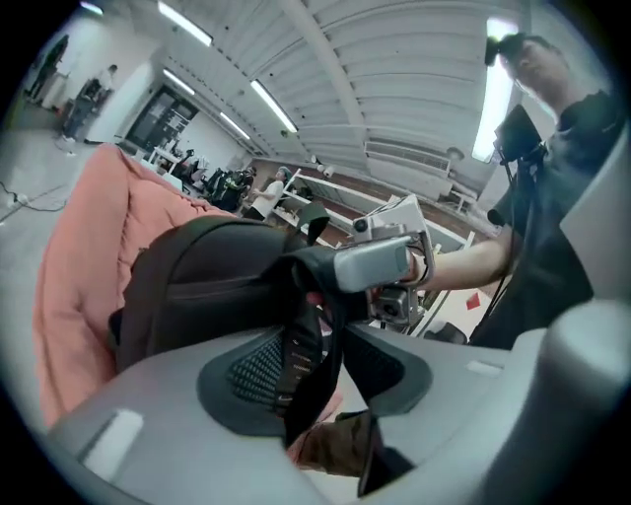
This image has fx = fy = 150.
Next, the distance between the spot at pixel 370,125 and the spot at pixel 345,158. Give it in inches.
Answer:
Just about 56.3 inches.
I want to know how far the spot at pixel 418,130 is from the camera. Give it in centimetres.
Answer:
That's 140.3 centimetres.
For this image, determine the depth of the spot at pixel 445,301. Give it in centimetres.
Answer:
121.0 centimetres or so.
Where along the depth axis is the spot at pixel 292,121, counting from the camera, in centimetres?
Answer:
Around 229.5 centimetres.
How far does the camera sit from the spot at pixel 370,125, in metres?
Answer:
I'd say 1.685 metres.
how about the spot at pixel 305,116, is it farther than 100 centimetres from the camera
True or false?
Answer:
True
